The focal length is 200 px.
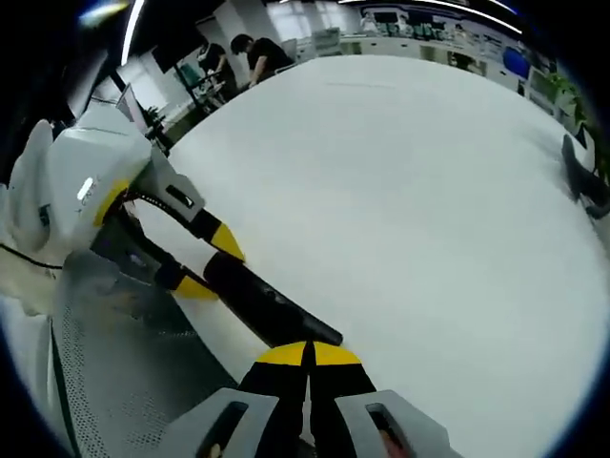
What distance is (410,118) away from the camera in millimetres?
250

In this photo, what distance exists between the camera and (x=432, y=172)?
188 mm

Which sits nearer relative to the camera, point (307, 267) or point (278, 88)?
point (307, 267)

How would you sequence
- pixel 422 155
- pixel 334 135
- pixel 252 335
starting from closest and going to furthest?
1. pixel 252 335
2. pixel 422 155
3. pixel 334 135

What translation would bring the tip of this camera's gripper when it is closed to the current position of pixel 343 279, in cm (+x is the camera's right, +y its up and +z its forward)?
(1.9, 2.6, 3.5)

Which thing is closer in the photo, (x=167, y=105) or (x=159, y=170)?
(x=159, y=170)

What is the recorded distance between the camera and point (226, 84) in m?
1.44

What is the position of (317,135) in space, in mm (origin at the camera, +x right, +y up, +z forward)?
(18, 167, 278)

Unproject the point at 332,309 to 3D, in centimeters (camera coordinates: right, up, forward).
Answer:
(2.0, -5.2, 15.3)

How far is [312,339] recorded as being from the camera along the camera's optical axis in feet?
0.44

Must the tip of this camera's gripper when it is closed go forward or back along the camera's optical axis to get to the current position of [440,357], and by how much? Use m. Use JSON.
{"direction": "back", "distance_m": 0.021}

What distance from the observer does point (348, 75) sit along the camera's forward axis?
17.09 inches

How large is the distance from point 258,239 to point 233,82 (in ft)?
7.16

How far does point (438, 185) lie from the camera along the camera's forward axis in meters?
0.18

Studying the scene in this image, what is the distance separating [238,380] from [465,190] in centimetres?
29.5

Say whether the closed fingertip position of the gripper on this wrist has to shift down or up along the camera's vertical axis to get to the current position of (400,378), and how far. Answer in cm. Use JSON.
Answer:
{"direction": "down", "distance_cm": 4.2}

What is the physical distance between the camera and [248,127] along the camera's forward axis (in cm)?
38.3

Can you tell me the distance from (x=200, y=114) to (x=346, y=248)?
2.10 m

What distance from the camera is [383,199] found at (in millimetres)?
189

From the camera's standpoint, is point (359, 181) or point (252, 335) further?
point (359, 181)

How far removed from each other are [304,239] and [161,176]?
139mm

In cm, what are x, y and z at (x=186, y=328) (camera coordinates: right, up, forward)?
(-13.2, -9.3, 17.8)

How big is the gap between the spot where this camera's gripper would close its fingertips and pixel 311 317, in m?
0.02

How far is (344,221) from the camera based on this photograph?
0.19 meters

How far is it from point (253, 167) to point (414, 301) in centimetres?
27.3

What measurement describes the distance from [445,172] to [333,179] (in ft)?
0.45

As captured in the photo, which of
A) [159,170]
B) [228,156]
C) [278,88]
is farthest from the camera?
[278,88]
